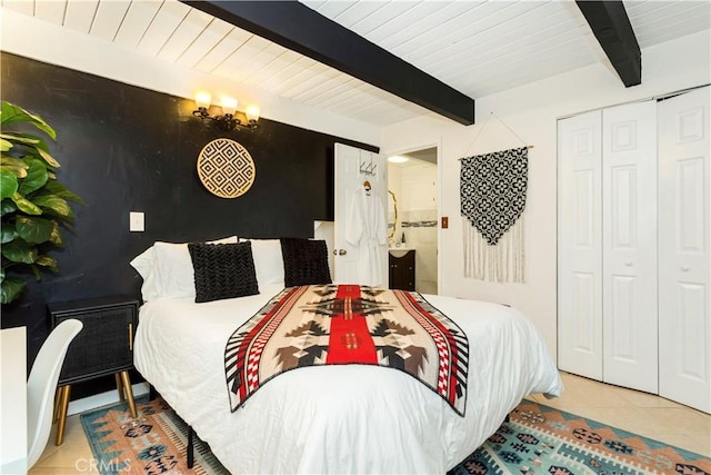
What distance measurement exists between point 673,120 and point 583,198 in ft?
2.43

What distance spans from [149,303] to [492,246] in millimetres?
2888

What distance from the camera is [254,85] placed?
320 centimetres

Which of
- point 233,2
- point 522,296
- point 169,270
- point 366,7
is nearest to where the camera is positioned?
point 233,2

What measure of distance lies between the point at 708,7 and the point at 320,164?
3.04m

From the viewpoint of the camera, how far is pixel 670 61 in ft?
8.20

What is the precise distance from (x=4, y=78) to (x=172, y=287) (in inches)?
61.7

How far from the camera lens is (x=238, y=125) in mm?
3115

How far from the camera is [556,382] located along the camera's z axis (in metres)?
2.04

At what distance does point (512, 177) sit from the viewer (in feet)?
10.7

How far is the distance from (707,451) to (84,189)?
3.97 metres

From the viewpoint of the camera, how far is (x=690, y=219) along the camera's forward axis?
2.42 metres

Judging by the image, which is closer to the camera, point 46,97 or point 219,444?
point 219,444

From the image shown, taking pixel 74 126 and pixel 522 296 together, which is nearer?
pixel 74 126

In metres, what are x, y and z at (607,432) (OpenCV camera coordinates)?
(1.45, 1.12, 2.07)

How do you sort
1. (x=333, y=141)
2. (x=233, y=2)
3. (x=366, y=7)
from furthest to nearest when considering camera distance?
(x=333, y=141) > (x=366, y=7) > (x=233, y=2)

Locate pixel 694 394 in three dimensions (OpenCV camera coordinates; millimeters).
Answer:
(2251, 1039, 2385)

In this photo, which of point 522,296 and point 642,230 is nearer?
point 642,230

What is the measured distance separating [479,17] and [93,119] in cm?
260

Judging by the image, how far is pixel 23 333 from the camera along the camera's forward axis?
1599mm

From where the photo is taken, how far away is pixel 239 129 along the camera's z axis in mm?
3172

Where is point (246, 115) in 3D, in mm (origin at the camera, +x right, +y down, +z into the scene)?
(-974, -1087, 3199)

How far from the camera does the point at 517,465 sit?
1.75 meters
